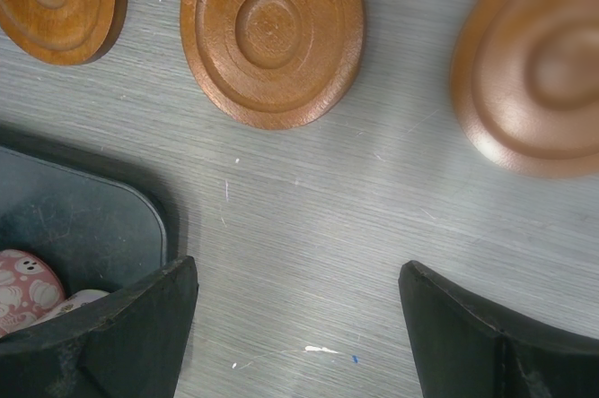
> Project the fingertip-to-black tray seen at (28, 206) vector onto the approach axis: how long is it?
14.8 centimeters.
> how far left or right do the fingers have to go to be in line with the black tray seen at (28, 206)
24.3 centimeters to the left.
